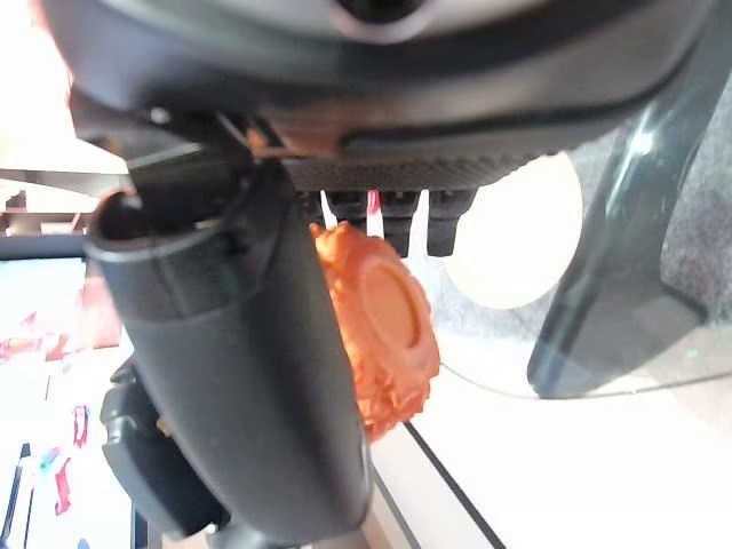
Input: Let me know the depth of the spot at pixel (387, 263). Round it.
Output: 4 in
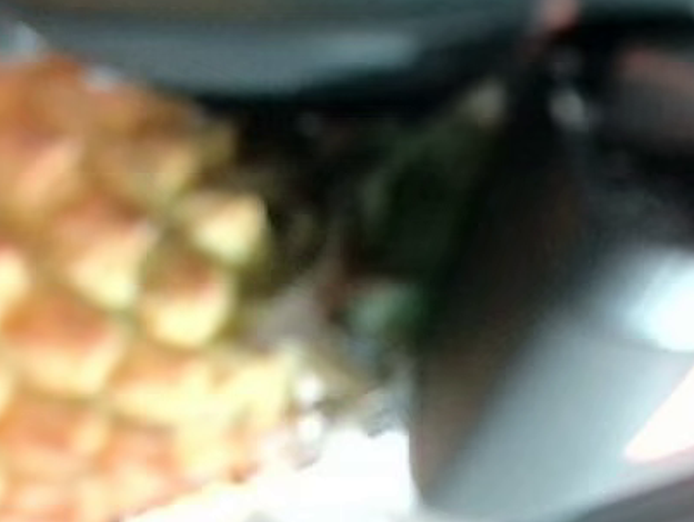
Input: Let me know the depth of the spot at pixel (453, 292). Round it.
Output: 3 in
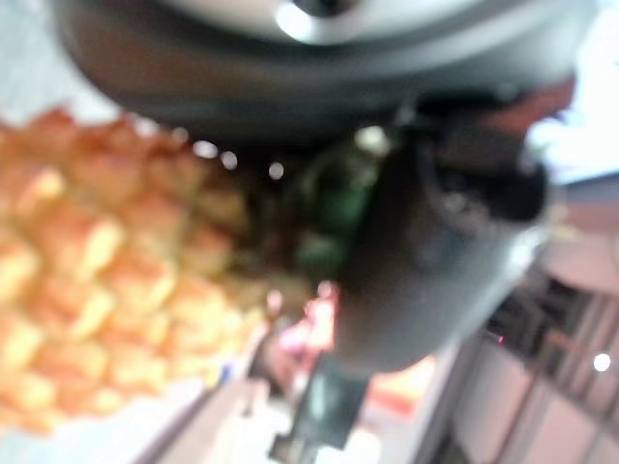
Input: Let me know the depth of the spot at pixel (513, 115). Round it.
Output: 2 in
